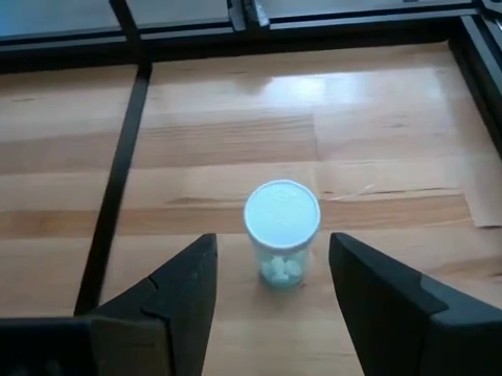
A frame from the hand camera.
Q1. What's the straight-line gap from fingertip to the teal bottle at [281, 232]? I need it in cm. Answer in JSON.
A1. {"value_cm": 0.6}

